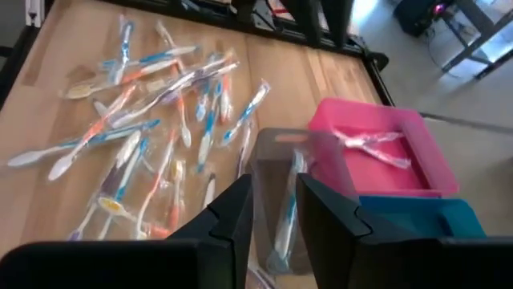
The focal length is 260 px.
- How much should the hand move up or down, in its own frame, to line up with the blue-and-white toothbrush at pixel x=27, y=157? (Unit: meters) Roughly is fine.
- down 0.07 m
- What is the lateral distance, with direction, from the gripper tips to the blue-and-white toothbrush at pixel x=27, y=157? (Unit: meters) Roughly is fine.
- left 0.29 m
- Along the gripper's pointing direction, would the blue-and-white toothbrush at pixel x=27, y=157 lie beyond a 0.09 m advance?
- yep
